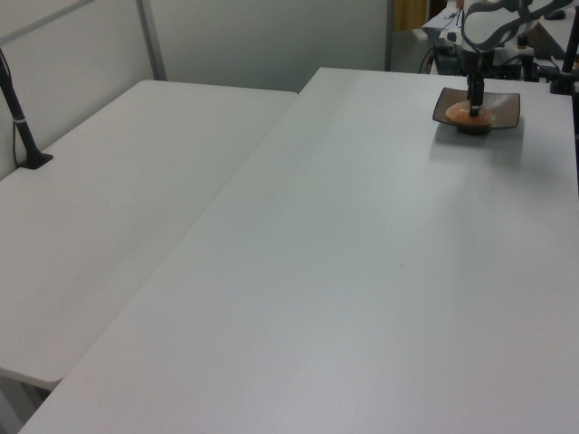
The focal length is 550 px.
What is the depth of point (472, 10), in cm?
117.6
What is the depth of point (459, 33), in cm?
133.8
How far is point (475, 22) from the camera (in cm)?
116.7
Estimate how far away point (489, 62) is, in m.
1.346
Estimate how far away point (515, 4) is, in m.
1.092
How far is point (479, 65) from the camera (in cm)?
134.4
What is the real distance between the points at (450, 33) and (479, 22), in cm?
20.7
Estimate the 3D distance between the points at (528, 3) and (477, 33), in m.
0.125
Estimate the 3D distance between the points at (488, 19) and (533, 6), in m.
0.099
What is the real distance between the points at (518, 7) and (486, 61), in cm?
25.4
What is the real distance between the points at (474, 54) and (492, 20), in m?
0.204
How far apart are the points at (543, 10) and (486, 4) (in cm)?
13.2
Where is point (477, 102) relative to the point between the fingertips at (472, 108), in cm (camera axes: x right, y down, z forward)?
-1.7, 0.3, -8.5
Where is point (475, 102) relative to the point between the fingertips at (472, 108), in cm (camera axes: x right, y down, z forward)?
-2.1, 0.3, -8.4
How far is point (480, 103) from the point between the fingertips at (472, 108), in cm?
8.9
